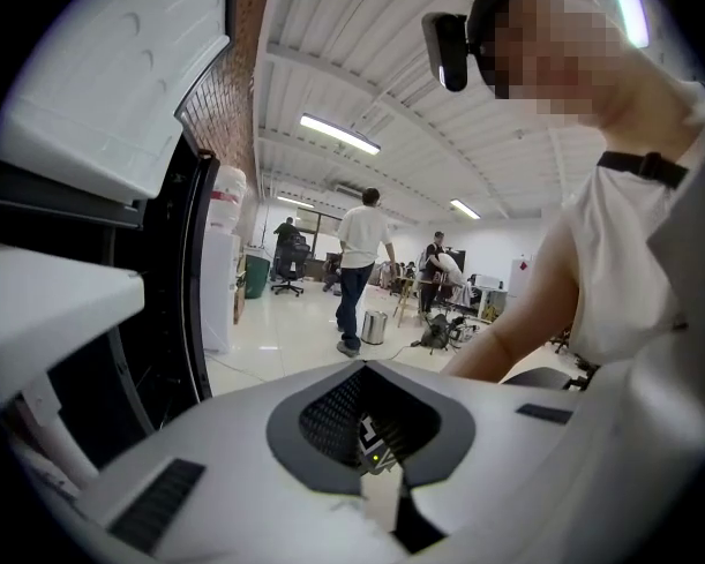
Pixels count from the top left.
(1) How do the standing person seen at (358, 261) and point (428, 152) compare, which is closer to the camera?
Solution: the standing person seen at (358, 261)
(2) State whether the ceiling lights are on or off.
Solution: The ceiling lights are on.
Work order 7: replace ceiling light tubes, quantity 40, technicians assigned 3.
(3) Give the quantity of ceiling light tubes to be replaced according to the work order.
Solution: The work order lists 40 ceiling light tubes.
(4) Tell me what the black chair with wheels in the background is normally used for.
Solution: Sitting on
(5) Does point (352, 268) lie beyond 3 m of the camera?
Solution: nope
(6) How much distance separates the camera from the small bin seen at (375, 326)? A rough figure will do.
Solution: ~1.8 m
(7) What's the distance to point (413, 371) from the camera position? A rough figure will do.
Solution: ~0.1 m
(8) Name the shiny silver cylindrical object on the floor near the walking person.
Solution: A metal trash bin
